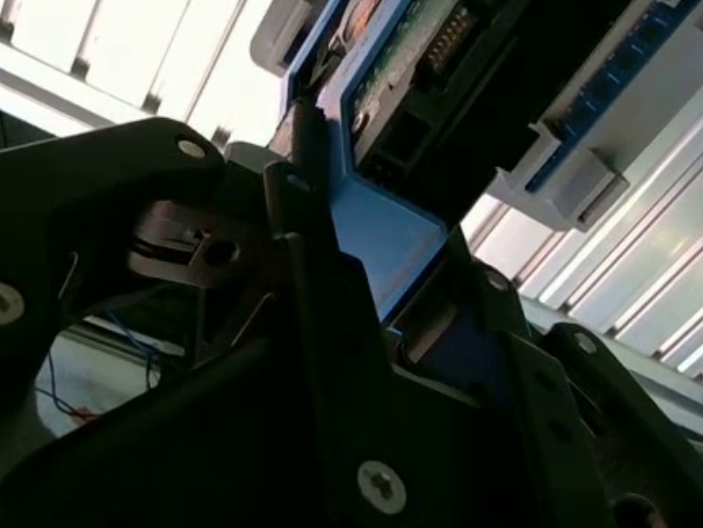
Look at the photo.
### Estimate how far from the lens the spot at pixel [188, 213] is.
10.2 centimetres.

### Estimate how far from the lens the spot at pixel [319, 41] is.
22.2 centimetres.

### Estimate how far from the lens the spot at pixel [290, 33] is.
29.9 centimetres.

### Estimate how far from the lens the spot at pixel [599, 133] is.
34.1 centimetres.

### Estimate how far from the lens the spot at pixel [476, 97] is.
11.9 centimetres.

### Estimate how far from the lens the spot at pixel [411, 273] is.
13.5 centimetres.

